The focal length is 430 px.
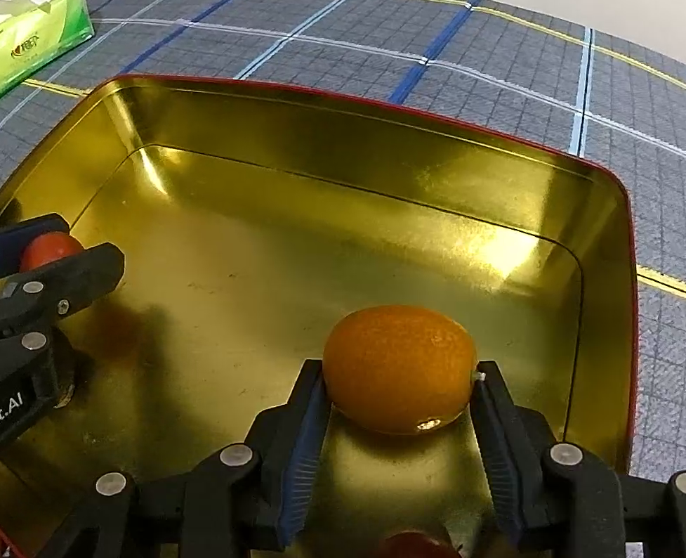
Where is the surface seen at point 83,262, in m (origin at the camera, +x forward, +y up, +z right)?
(0.129, 0.005, -0.089)

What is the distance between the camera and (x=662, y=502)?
59 millimetres

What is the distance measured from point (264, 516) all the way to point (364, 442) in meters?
0.068

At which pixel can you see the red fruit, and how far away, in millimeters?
(51, 249), 132 millimeters

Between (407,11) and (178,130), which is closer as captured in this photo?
(178,130)

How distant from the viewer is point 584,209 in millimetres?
137

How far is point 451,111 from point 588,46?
0.166m

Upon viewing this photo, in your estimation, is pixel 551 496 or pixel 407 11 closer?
pixel 551 496

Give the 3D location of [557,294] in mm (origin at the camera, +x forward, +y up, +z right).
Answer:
(154, -6, 83)

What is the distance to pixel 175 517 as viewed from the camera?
69 millimetres

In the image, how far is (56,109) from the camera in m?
0.258

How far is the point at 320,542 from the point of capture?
0.117m

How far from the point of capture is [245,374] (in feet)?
0.485

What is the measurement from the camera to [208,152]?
0.660ft

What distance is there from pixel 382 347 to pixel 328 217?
0.087 meters

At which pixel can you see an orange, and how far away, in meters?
(402, 365), 0.102 meters

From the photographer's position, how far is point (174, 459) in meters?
0.133

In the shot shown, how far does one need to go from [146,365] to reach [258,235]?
0.230ft

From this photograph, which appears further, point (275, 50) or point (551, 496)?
point (275, 50)
